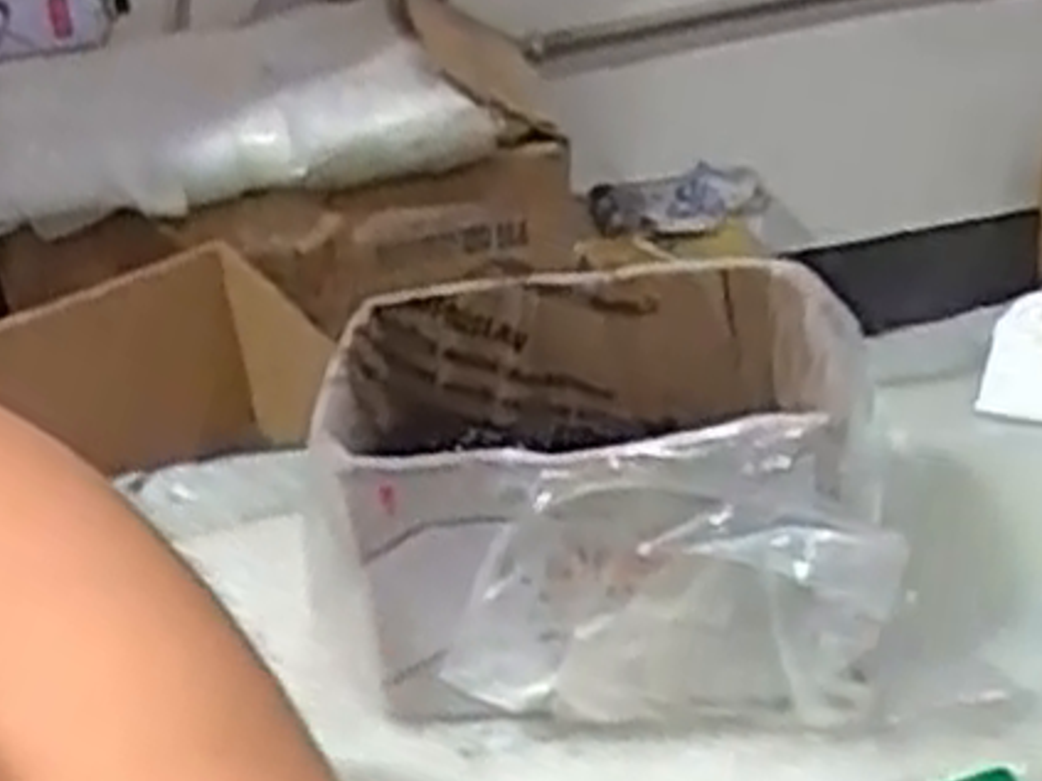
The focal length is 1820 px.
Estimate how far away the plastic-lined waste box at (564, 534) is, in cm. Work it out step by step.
Edges: (305, 542), (905, 542)
Physical size ≈ 15.4 cm
Size in pixels = 905 - 305 = 600 px
Distance = focal length * physical size / size in pixels = 1820 * 15.4 / 600 = 46.7 cm
